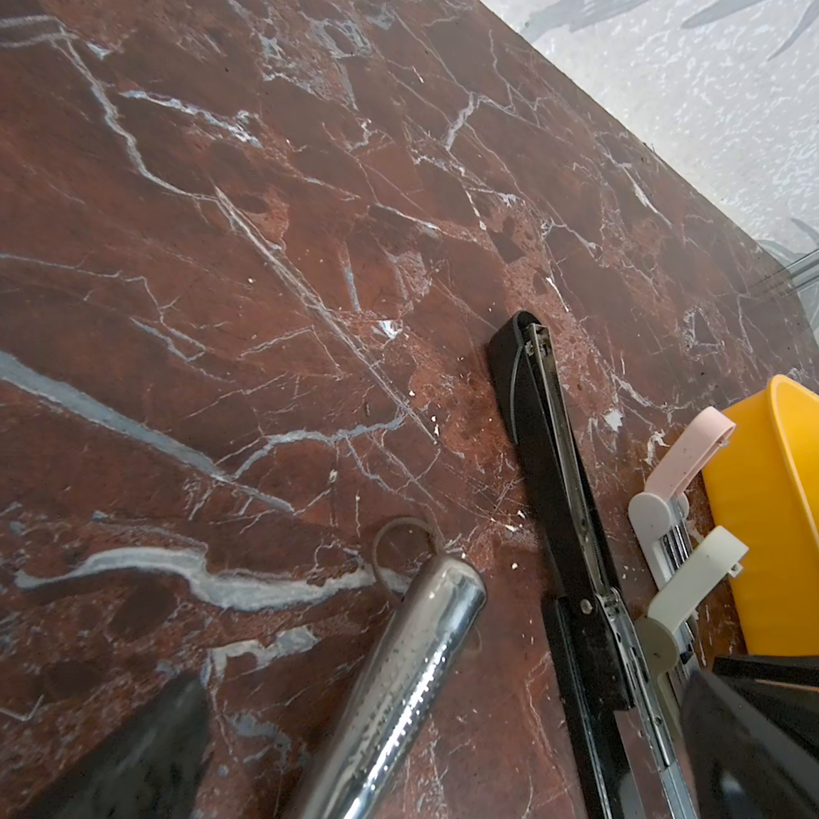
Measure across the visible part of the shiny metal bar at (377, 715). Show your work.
Actual span ≈ 2.3 cm
Opposite edges: (348, 699), (415, 736)
Apparent span = √((415 - 348)² + (736 - 699)²) = 77 px
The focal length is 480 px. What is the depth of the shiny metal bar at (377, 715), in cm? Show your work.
Depth = focal length × actual span / apparent span = 480 × 2.3 / 77 = 14.3 cm
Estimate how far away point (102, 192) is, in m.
0.178
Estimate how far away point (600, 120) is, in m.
0.505
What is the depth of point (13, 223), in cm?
15.8
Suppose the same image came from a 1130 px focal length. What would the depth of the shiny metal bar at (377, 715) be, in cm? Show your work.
Depth = focal length × actual span / apparent span = 1130 × 2.3 / 77 = 33.8 cm
